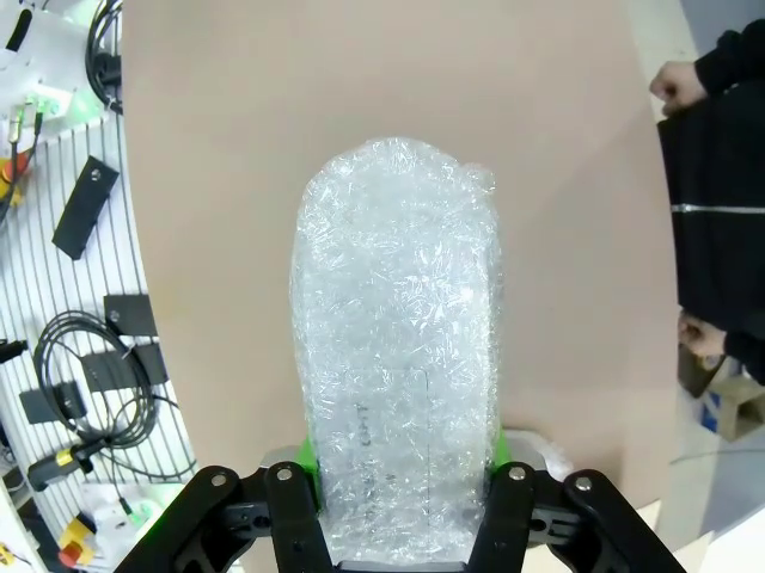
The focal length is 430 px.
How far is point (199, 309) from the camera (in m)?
0.424
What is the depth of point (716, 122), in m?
0.392
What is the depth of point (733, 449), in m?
1.339
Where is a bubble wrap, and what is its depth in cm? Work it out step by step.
Position in the image: (397, 279)
Endpoints: (297, 351), (497, 351)
Size in the image = 497 - 297 = 200 px
Real size ≈ 4.7 cm
Distance from the camera = focal length · real size / size in the image = 430 · 4.7 / 200 = 10.1 cm
